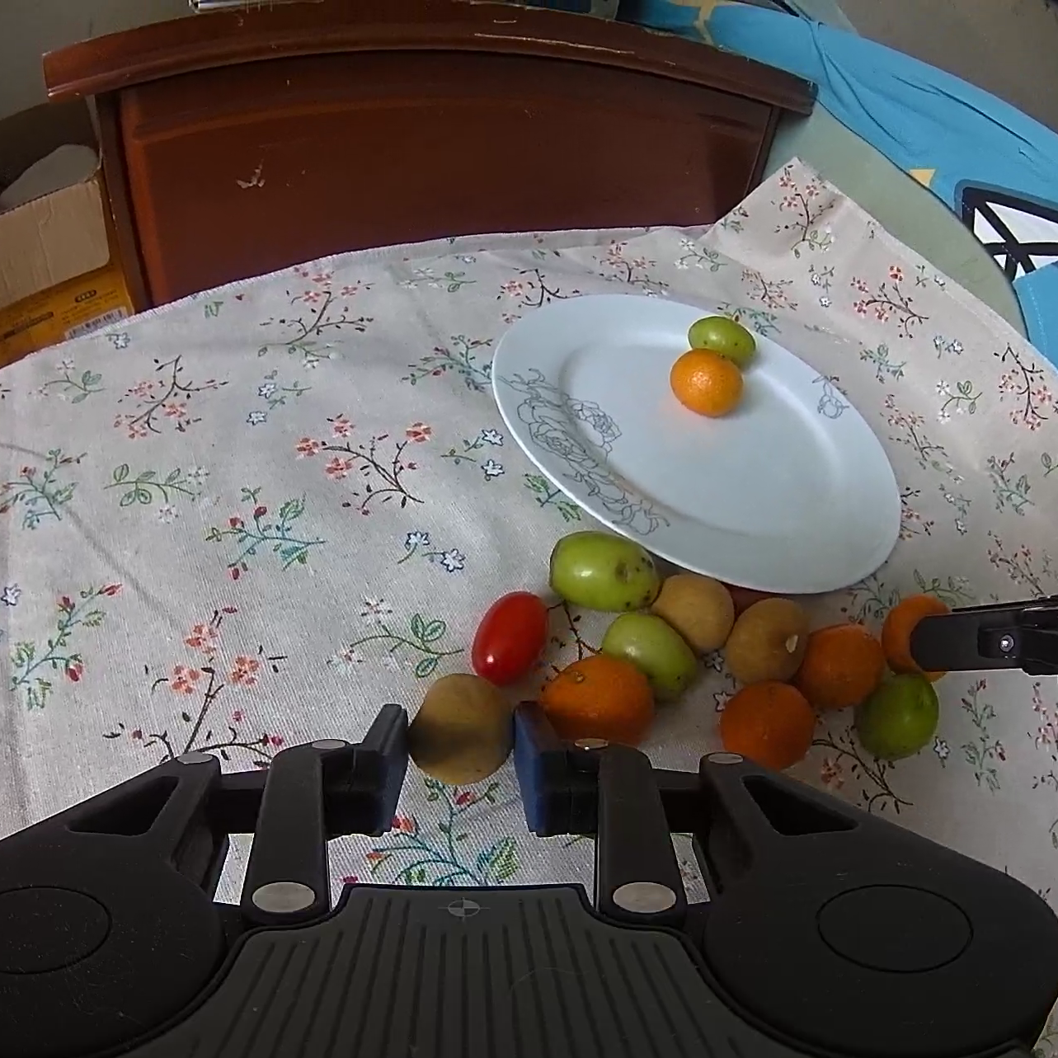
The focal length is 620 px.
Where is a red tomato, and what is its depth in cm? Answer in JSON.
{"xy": [510, 636], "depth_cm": 18.3}
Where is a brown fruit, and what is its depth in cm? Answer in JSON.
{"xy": [459, 738], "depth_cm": 14.2}
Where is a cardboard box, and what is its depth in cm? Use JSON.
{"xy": [35, 264], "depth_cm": 31.7}
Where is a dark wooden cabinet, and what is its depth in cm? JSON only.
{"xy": [430, 156], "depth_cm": 28.9}
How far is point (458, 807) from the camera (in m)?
0.17
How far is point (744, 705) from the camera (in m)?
0.17
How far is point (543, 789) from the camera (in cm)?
10.2
